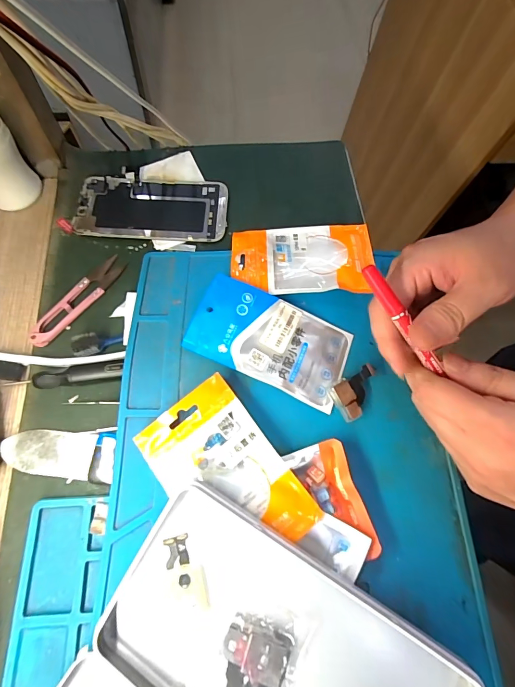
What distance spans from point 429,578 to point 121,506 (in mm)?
210

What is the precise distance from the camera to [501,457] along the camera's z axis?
0.218 metres

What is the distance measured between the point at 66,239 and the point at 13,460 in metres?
0.191

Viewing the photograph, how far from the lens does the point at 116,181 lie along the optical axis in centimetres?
35.0

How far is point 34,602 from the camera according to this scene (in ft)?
0.829

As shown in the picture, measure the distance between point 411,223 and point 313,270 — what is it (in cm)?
60.2

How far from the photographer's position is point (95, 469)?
27.8 centimetres

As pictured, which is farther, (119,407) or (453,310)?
(119,407)

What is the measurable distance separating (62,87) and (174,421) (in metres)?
0.236

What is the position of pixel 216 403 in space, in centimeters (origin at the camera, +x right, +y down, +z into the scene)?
(-3.1, 4.0, 27.0)

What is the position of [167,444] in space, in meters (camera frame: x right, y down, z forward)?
(-0.064, 0.068, 0.267)

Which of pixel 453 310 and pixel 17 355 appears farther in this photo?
pixel 17 355

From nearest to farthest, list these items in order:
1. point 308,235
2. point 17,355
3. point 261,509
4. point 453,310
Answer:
point 453,310 → point 261,509 → point 17,355 → point 308,235

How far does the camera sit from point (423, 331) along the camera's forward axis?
22.0 centimetres

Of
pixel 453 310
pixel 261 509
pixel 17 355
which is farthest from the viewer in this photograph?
pixel 17 355

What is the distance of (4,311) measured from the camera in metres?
0.311

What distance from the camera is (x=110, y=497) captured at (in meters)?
0.269

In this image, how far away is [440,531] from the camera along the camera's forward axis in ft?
0.927

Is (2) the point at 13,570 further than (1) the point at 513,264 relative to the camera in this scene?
Yes

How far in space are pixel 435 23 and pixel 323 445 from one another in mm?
838

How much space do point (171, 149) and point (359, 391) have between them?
30.2 cm

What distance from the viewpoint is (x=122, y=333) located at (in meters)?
0.306

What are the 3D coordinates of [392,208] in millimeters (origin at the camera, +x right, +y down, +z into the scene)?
(337, -345, 901)
